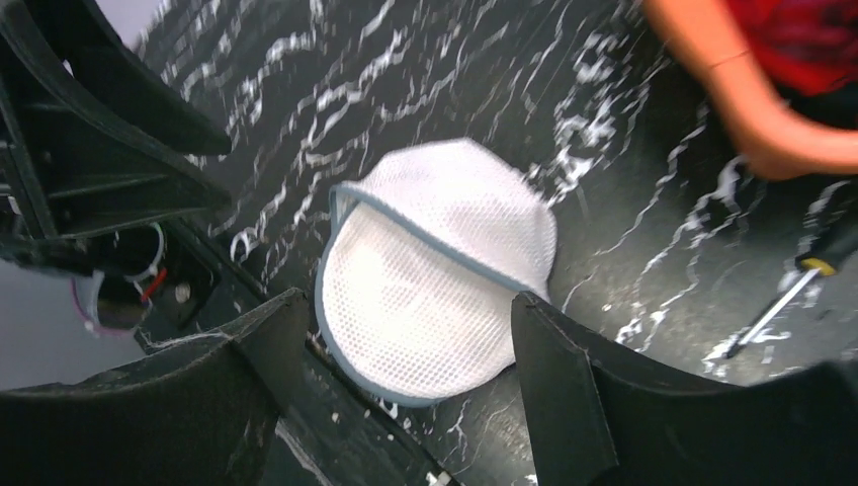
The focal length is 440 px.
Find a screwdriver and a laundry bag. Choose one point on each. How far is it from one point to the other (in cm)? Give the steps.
Screwdriver: at (779, 304), depth ≈ 26.9 cm
Laundry bag: at (435, 274), depth ≈ 32.4 cm
Gap across the image ≈ 21.3 cm
Depth gap = 32.4 − 26.9 = 5.5 cm
Distance = √(gap across the image² + depth gap²) = √(21.3² + 5.5²) = 22.0 cm
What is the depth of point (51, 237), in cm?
19.9
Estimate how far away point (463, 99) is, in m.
0.389
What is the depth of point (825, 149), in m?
0.190
